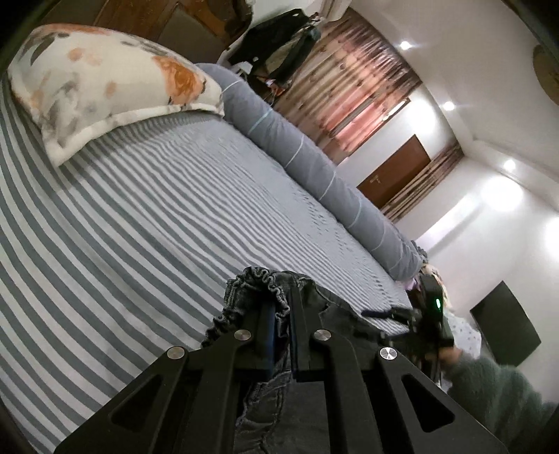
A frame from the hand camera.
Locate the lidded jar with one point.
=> No lidded jar in view.
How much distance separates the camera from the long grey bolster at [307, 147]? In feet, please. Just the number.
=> 3
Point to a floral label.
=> No floral label in this image.
